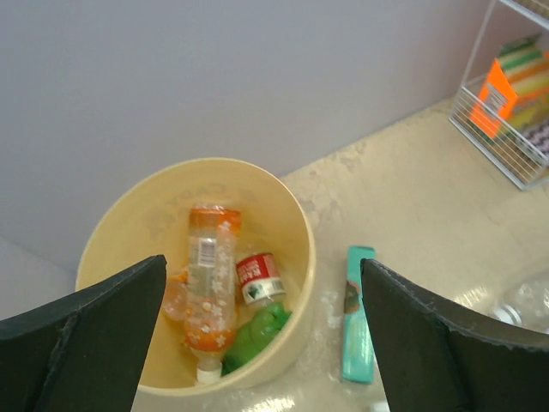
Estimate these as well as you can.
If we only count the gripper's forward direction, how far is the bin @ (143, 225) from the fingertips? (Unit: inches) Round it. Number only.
7
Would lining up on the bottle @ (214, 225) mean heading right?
no
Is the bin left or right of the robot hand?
left
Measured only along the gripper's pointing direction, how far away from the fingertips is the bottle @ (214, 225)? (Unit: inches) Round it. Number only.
7
